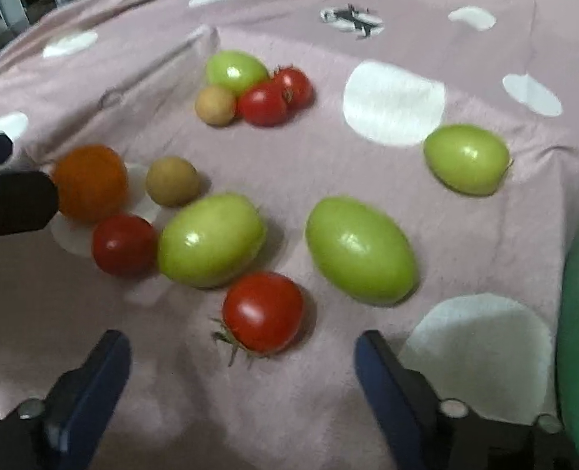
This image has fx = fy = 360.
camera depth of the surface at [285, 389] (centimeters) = 12.6
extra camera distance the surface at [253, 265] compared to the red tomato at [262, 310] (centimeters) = 4.0
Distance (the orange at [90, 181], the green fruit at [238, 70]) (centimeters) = 12.3
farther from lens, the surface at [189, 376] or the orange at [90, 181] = orange at [90, 181]
